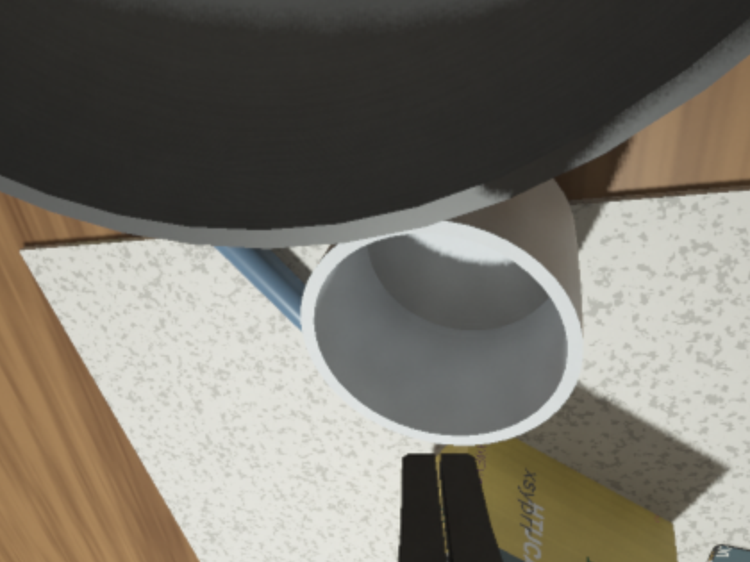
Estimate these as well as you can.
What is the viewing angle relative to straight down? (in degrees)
37
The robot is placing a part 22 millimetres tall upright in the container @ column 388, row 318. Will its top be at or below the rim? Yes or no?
yes
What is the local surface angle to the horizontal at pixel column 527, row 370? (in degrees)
88
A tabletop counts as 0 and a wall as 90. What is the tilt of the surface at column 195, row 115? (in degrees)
45
